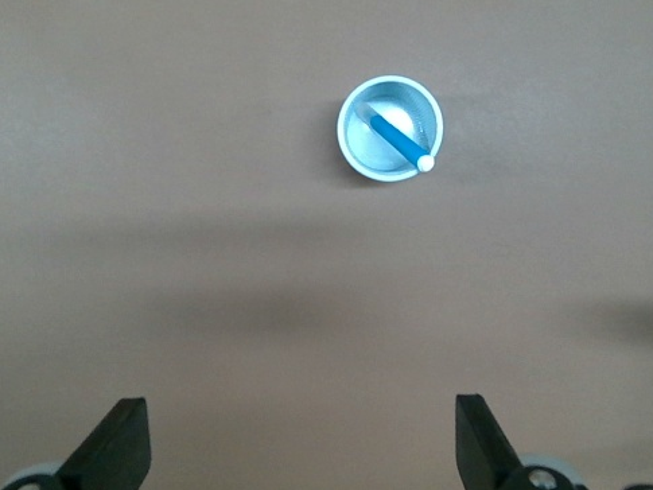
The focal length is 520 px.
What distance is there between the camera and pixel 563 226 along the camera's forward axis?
1.737ft

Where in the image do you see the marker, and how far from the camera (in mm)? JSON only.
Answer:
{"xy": [396, 142], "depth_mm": 452}

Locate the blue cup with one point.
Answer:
(353, 150)

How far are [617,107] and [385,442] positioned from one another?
42.8cm

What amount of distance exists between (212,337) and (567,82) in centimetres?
45.9

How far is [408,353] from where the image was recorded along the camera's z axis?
56.6 cm

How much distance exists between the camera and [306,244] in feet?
1.827

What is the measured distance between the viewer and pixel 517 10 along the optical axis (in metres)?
0.499

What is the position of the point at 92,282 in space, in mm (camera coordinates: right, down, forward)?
(-260, 41, 586)

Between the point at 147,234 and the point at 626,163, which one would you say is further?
the point at 147,234

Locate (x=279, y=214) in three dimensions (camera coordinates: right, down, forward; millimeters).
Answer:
(-50, -33, 554)

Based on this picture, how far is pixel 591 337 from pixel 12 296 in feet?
2.092

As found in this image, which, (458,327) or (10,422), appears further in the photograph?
(10,422)

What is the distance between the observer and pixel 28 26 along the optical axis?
0.546m

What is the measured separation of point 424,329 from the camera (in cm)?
56.0

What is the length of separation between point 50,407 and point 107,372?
8.4cm

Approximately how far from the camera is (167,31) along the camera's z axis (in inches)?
21.02

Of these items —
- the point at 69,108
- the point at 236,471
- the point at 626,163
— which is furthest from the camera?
the point at 236,471

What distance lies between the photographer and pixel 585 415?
0.559 metres
